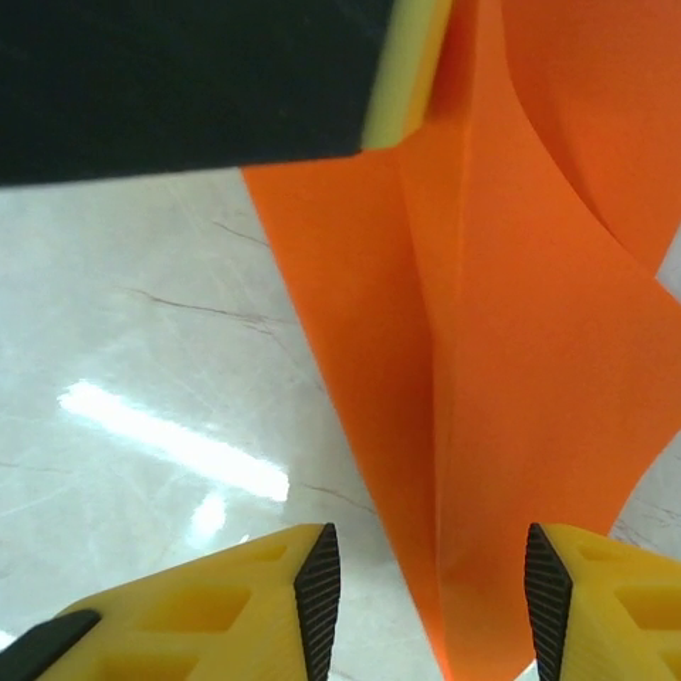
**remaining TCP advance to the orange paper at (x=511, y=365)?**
0.029 m

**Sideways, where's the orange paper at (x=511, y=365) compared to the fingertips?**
0.015 m to the right

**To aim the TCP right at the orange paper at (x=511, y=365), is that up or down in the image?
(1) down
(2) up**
(2)

